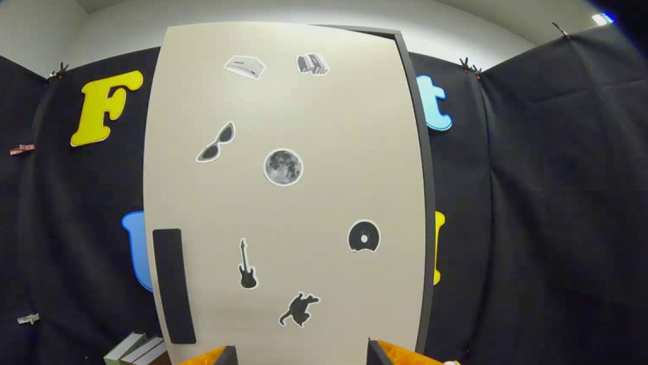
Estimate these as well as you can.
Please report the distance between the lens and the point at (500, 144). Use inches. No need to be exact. It's roughly 39 in from the lens.
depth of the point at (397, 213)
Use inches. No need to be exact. The camera is 13 in from the point at (397, 213).
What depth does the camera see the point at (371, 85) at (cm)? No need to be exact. Estimated at 36 cm.
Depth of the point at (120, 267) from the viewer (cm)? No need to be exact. About 65 cm.
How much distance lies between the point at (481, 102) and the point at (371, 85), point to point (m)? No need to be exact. Around 1.00 m, point to point.
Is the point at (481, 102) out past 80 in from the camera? No
